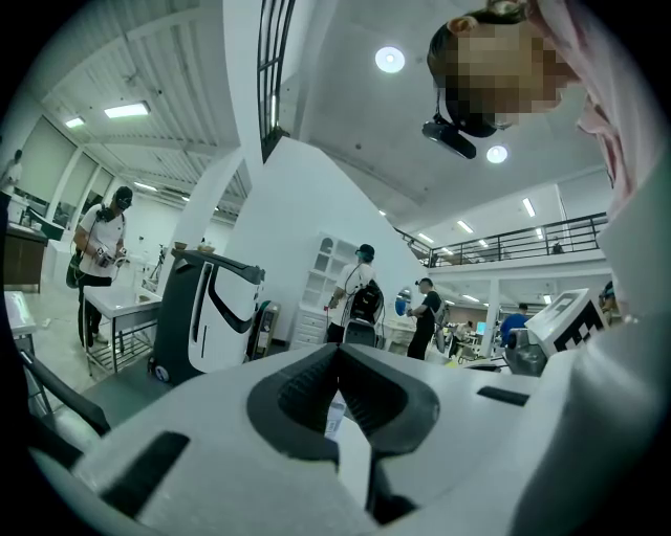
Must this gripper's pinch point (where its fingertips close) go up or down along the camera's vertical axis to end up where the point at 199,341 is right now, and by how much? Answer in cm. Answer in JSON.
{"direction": "down", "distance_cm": 44.8}

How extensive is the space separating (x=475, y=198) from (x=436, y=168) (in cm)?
187.6

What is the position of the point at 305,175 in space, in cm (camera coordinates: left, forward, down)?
(51.1, 257.0, -162.5)

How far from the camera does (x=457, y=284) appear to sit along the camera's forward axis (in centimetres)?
466.7

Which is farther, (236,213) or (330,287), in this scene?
(236,213)

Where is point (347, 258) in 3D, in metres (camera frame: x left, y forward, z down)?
(-0.211, 2.500, -0.128)

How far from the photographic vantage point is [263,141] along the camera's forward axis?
7.396 ft

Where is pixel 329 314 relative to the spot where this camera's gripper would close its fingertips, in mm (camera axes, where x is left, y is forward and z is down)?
(69, 1955, 601)

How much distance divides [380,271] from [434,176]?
472.9 cm

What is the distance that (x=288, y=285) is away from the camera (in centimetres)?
231.5

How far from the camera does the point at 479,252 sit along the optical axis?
4.115 meters

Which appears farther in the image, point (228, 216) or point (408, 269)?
point (228, 216)

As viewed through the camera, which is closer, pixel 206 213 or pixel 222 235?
pixel 206 213

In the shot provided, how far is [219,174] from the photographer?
4.336 ft

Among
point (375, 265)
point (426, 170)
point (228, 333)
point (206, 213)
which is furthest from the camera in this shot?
point (426, 170)

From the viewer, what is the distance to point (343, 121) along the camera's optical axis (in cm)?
374.5

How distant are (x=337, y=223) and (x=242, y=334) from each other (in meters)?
2.166

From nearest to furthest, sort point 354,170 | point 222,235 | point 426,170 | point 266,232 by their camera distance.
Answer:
point 266,232
point 222,235
point 426,170
point 354,170

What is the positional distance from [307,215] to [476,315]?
7.000m

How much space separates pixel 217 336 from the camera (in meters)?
0.856

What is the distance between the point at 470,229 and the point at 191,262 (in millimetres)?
8816

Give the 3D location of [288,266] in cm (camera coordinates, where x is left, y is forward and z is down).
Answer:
(68.9, 234.1, 0.6)

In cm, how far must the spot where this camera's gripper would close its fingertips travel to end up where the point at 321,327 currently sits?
189.4

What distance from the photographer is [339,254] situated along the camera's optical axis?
2461 millimetres

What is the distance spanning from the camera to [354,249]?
2.535 metres

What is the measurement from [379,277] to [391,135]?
4.406 meters

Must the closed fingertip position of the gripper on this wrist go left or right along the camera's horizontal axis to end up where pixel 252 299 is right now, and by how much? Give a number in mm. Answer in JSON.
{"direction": "left", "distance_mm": 632}
